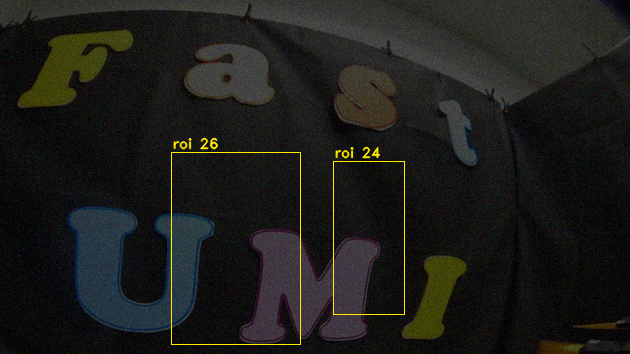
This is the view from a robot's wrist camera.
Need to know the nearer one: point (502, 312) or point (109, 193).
Point (109, 193)

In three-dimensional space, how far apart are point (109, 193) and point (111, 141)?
0.152 m

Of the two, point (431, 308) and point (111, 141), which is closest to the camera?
Point (111, 141)

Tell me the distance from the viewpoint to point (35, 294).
0.457 m

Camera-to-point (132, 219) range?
0.589 m

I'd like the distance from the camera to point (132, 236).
0.587 m

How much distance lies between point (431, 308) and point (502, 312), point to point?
0.369 m

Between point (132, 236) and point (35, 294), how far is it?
0.319 m

